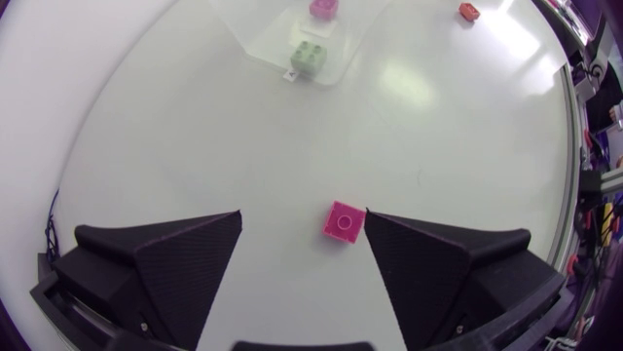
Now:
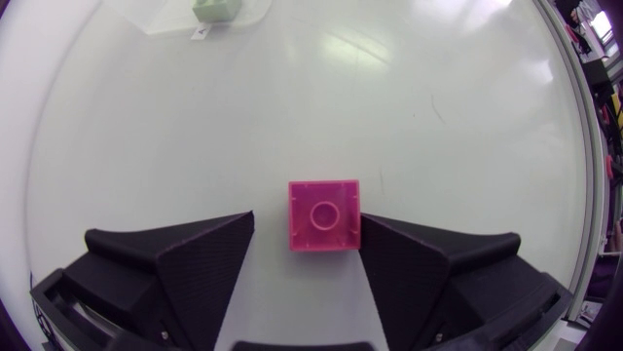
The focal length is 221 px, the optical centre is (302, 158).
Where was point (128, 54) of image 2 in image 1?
[228, 62]
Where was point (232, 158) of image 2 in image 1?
[294, 170]
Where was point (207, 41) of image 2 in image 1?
[293, 85]
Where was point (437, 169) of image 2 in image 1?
[406, 213]
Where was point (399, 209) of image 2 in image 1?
hidden
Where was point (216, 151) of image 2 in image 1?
[286, 163]
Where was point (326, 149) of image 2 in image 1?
[347, 183]
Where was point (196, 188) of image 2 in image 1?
[267, 180]
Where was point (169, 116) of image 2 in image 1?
[259, 129]
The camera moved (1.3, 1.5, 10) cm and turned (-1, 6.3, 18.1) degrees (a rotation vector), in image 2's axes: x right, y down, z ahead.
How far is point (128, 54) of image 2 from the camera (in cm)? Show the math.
In image 1: (228, 62)
Lens distortion: too large to triangulate
Estimated depth ≈ 15.8 cm
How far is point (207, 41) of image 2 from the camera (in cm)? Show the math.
In image 1: (293, 85)
Lens distortion: too large to triangulate
Estimated depth ≈ 14.9 cm
